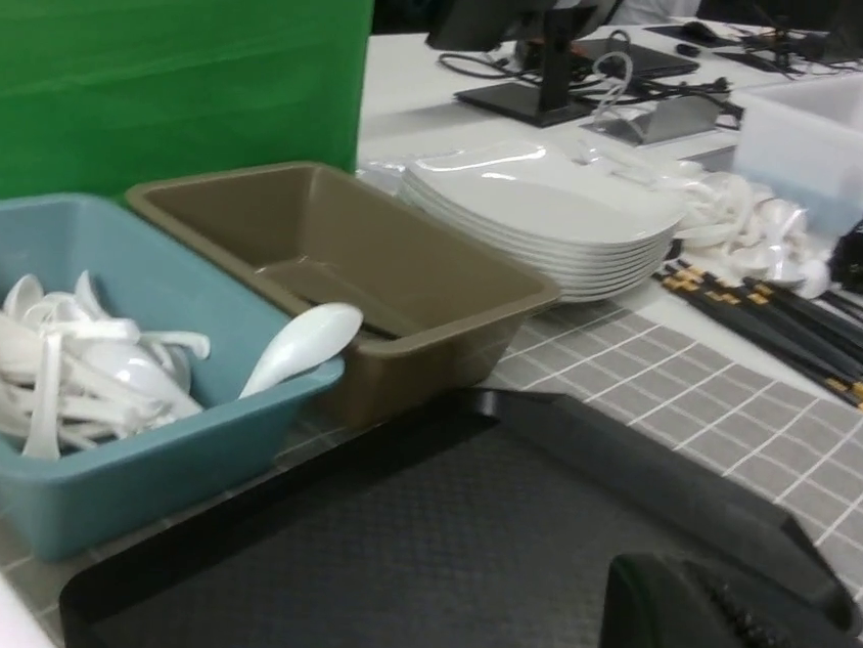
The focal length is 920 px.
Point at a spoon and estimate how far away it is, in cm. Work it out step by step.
Location: (314, 337)
Endpoints: (252, 372), (359, 311)
Apparent size = √((359 - 252)² + (372 - 311)²) = 123 px
Real size ≈ 7.7 cm
Depth = focal length · real size / apparent size = 920 · 7.7 / 123 = 57.6 cm
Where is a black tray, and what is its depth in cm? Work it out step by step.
Location: (373, 600)
Endpoints: (95, 566), (821, 557)
Apparent size = √((821 - 95)² + (566 - 557)²) = 726 px
Real size ≈ 42.7 cm
Depth = focal length · real size / apparent size = 920 · 42.7 / 726 = 54.1 cm
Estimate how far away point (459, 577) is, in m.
0.536
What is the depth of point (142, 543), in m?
0.512
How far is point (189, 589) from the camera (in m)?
0.498
